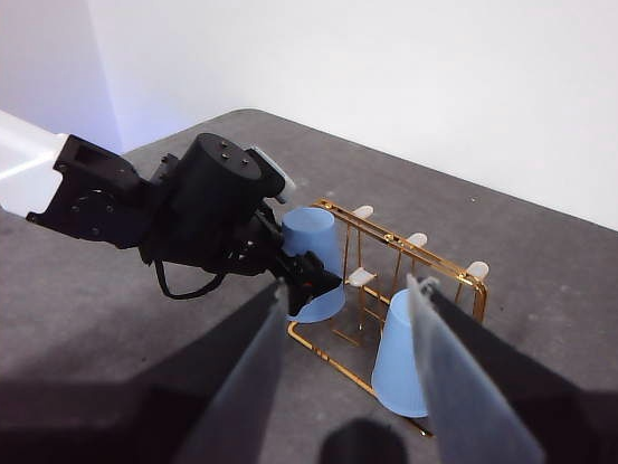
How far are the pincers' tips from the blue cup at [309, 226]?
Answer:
32.2 cm
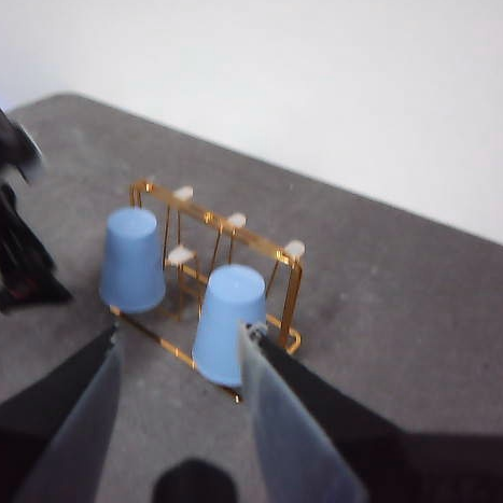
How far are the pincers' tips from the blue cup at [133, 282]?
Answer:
41.5 cm
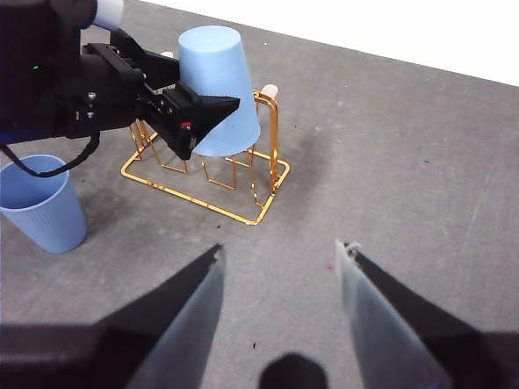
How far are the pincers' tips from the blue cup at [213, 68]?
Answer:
25.8 cm
